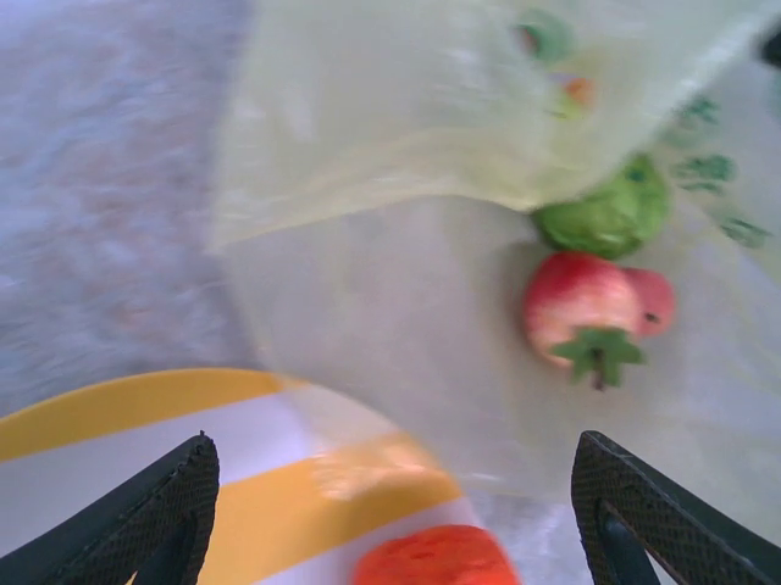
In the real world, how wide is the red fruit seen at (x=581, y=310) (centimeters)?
The red fruit seen at (x=581, y=310): about 7.1 cm.

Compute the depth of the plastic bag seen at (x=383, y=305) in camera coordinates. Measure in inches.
Somewhere near 9.4 in.

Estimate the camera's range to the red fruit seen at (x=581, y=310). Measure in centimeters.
About 23.6 cm.

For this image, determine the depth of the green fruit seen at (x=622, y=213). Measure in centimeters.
26.0 cm or so.

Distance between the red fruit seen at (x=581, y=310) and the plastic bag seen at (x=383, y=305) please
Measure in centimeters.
Around 9.8 cm, point to point.

